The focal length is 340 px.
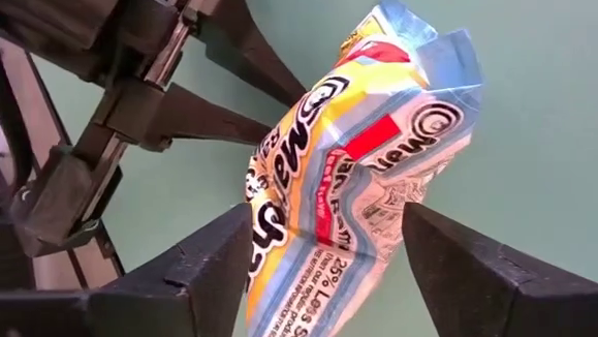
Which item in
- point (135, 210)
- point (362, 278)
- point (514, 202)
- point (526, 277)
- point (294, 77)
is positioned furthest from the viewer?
point (135, 210)

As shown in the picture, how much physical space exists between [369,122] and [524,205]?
9.0 cm

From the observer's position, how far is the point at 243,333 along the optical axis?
0.220 meters

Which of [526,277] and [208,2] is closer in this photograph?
[526,277]

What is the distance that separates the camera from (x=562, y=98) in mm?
131

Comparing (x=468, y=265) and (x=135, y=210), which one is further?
(x=135, y=210)

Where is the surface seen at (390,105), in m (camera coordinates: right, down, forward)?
(0.026, -0.017, 0.093)

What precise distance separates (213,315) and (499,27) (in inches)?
6.09

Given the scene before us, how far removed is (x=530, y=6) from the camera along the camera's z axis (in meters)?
0.135

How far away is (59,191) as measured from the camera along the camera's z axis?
136mm

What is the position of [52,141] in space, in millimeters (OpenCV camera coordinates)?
(-229, -25, 311)

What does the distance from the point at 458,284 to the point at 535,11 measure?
0.124m

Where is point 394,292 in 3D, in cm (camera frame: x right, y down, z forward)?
(4.8, 6.2, 16.9)

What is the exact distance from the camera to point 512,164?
5.54 inches

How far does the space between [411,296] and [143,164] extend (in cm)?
20.9

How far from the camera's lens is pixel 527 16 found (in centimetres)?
13.5

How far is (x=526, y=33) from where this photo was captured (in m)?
0.136

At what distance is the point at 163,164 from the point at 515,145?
8.60 inches

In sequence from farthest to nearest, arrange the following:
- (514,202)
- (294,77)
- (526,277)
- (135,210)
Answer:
(135,210), (294,77), (514,202), (526,277)

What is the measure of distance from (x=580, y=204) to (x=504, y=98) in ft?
0.168

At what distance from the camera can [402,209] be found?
11.5 cm

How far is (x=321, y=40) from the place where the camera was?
0.592 feet

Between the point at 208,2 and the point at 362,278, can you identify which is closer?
the point at 362,278
